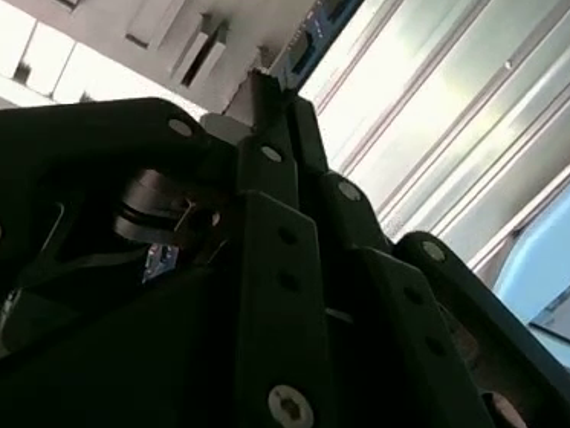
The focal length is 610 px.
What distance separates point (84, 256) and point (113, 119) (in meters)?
0.024

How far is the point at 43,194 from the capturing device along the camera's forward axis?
3.43 inches

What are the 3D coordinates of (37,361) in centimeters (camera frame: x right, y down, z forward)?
(-2.7, 1.6, 6.5)

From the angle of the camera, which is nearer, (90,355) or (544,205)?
(90,355)

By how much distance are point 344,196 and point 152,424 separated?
7.4 cm

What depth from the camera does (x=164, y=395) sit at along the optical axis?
0.070m

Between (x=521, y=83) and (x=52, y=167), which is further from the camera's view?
(x=521, y=83)

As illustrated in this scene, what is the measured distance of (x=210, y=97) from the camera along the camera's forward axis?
339 millimetres

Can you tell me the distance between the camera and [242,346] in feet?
0.241

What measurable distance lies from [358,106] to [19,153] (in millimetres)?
285

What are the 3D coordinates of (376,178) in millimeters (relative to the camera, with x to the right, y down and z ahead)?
(57, -23, 386)

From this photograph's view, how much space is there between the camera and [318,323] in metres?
0.084

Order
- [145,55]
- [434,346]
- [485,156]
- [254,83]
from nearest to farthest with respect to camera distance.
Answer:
[434,346], [254,83], [145,55], [485,156]

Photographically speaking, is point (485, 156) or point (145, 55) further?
point (485, 156)

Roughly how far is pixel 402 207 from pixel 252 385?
0.341 meters

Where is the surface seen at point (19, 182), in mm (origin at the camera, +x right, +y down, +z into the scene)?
(-37, -4, 81)

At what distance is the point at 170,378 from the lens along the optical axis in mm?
73

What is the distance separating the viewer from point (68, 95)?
342 mm

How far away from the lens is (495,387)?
0.110 metres

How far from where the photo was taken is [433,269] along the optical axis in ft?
0.405

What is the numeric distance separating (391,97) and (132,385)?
0.306 metres

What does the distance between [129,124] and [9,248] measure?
41 mm

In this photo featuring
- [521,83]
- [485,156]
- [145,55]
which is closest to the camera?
[145,55]
